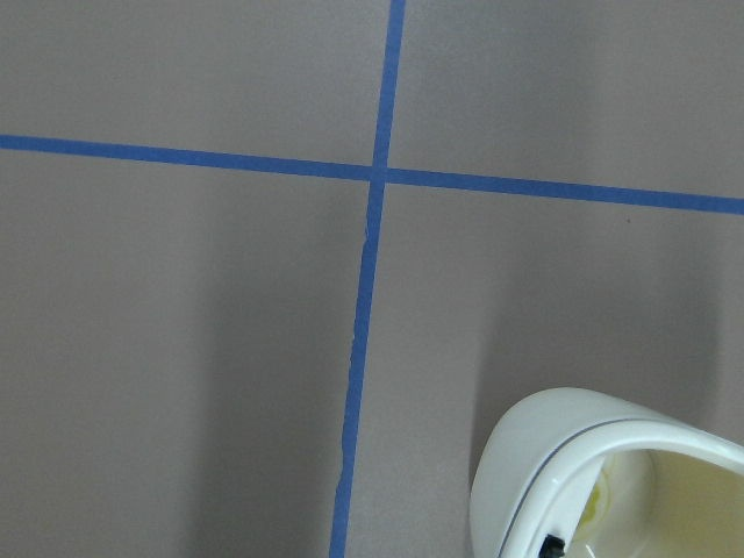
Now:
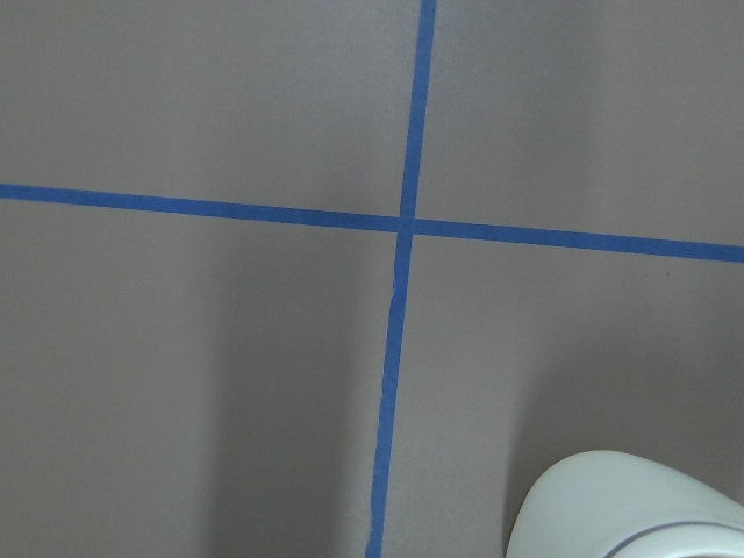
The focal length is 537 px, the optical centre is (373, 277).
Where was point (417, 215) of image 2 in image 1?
[389, 165]
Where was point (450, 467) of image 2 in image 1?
[419, 407]
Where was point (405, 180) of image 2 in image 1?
[378, 132]
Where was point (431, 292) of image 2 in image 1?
[402, 238]
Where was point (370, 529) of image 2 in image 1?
[340, 468]
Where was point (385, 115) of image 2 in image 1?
[360, 70]
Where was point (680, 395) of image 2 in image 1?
[641, 338]
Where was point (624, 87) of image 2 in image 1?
[587, 44]
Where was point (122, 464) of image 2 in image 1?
[101, 404]
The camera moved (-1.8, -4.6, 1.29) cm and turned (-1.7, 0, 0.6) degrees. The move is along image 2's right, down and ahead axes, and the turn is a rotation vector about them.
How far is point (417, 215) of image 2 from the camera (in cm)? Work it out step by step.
Match in image 1: (389, 165)
Lens distortion: small
Corrected for the turn = (389, 165) rotated by (1.7, 0, -0.6) degrees = (388, 148)
Shift in y = 148 - 215 = -67 px
Pixels from centre = 148 - 277 = -129 px
Depth = (focal length * move down - pixels from centre * move ahead) / shift = (537 * (-4.6) - (-129) * 1.29) / (-67) = (-2470.2 - (-166.41)) / (-67) = -2303.79 / (-67) = 34.4 cm
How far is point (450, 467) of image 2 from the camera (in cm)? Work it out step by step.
Match in image 1: (419, 407)
Lens distortion: small
Corrected for the turn = (419, 407) rotated by (1.7, 0, -0.6) degrees = (420, 390)
Shift in y = 390 - 467 = -77 px
Pixels from centre = 390 - 277 = 113 px
Depth = (focal length * move down - pixels from centre * move ahead) / shift = (537 * (-4.6) - 113 * 1.29) / (-77) = (-2470.2 - 145.77) / (-77) = -2615.97 / (-77) = 34.0 cm
